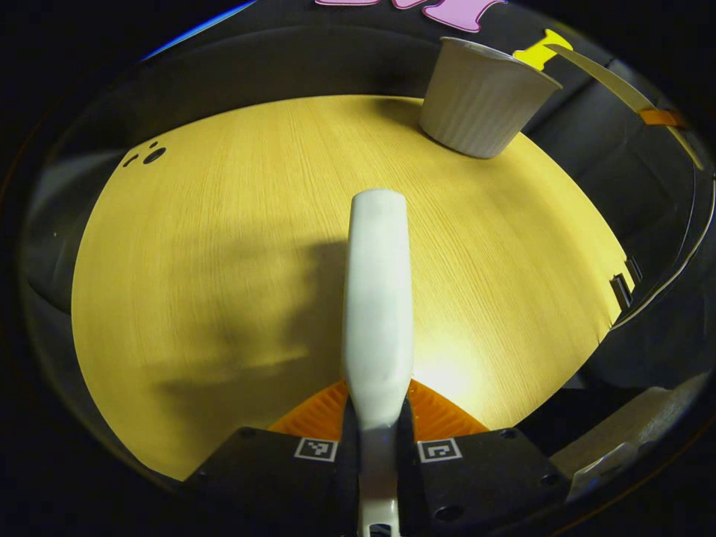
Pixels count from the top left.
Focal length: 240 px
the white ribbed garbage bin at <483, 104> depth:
8 in
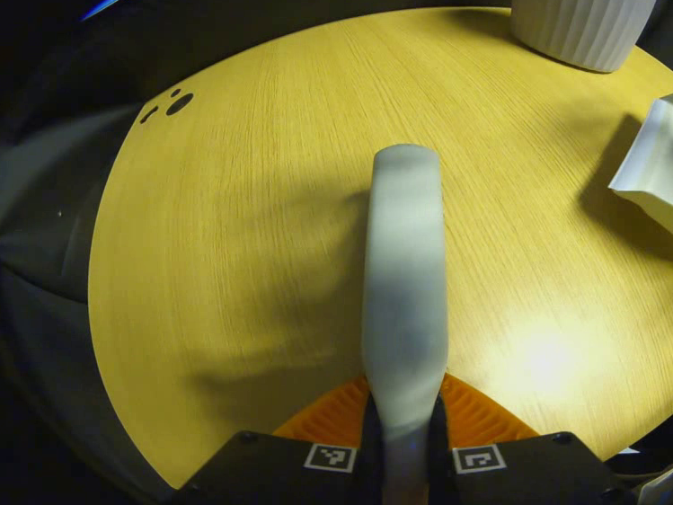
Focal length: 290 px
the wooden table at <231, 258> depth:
8 in
